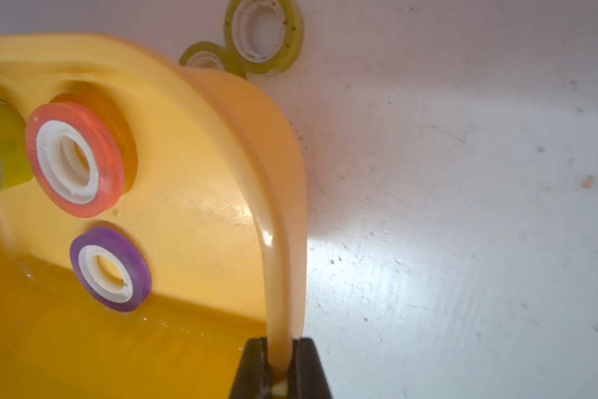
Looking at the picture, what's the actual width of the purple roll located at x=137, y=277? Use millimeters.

54 millimeters

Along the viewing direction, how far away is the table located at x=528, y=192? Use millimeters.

168 millimeters

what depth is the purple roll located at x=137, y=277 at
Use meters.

0.185 meters

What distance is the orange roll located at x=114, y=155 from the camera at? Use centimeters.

15.3 centimeters

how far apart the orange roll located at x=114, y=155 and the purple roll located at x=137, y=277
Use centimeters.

7.3 centimeters

